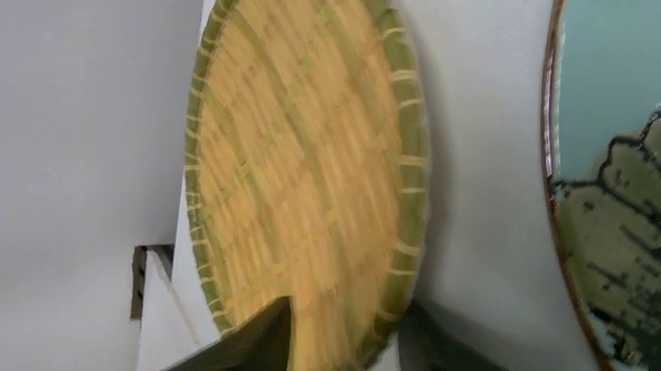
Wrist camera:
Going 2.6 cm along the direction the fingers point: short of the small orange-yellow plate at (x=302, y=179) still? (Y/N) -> Y
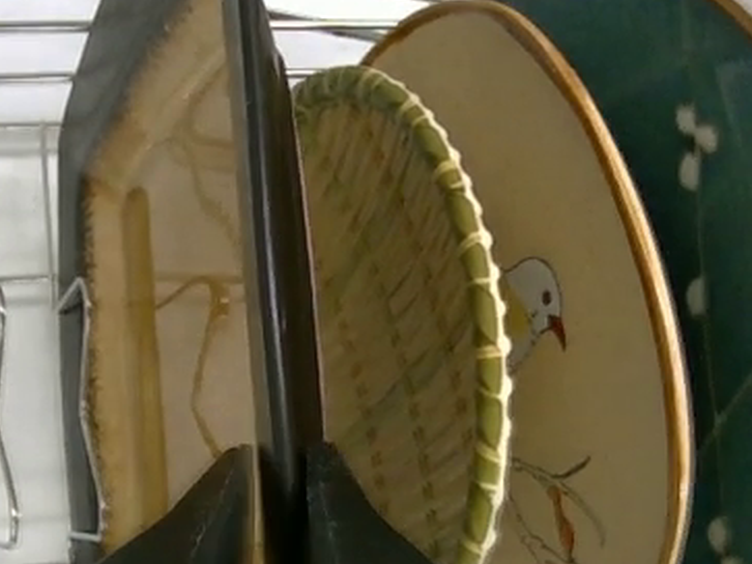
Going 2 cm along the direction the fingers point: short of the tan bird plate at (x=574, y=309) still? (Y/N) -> Y
